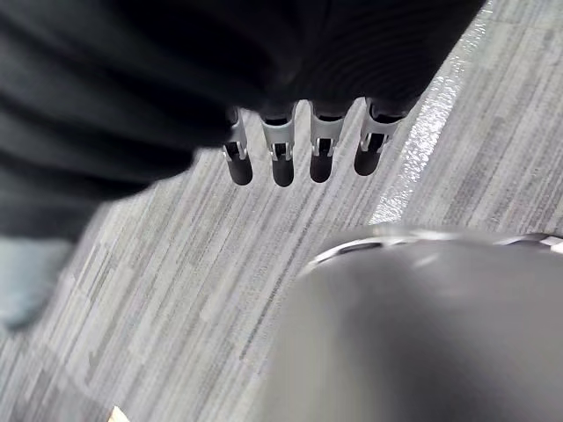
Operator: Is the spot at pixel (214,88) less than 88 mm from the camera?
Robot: yes
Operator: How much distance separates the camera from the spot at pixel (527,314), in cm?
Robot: approx. 11.3 cm
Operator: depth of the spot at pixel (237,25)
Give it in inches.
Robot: approx. 2.0 in
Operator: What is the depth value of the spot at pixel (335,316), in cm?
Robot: approx. 14.5 cm
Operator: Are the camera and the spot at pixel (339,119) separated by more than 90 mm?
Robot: yes
